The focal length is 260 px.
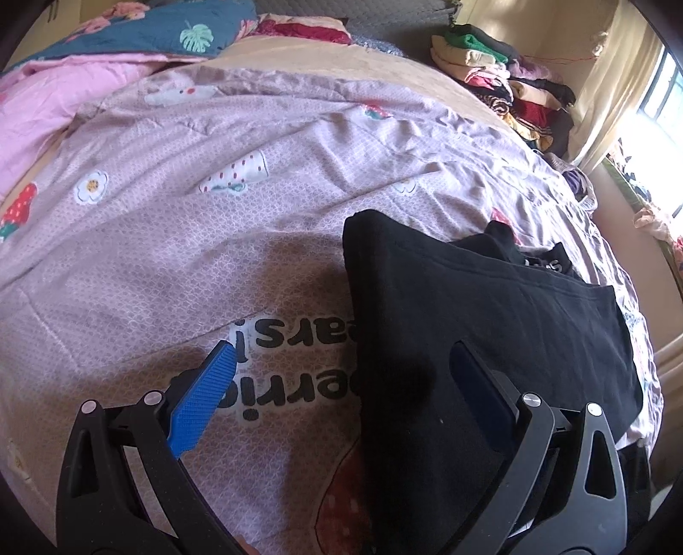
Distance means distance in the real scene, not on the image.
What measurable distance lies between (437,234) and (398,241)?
0.303 ft

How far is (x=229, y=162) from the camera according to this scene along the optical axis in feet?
0.65

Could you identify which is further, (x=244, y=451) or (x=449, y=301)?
(x=449, y=301)

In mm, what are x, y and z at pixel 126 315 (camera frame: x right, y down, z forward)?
(-121, 24, 111)

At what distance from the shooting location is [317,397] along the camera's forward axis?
0.12m

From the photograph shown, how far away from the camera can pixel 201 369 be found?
0.08 meters

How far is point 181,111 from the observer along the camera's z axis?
0.23 m

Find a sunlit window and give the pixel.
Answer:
[661,98]

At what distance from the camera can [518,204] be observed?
12.55 inches

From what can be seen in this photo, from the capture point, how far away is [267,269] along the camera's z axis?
6.04 inches

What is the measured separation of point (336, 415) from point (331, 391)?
1.3 cm

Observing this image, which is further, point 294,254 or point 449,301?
point 294,254

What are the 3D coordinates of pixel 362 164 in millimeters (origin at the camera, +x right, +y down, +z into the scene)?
(21, -107, 245)

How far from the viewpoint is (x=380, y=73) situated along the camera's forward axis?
25.14 inches

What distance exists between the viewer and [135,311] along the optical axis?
114 millimetres

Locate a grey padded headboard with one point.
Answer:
[396,21]

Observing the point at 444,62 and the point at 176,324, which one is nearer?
the point at 176,324

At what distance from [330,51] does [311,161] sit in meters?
0.89

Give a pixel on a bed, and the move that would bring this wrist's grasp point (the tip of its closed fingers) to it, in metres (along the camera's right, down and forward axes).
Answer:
(213, 238), offset (-0.081, -0.056, 0.023)

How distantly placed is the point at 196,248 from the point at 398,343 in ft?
0.42
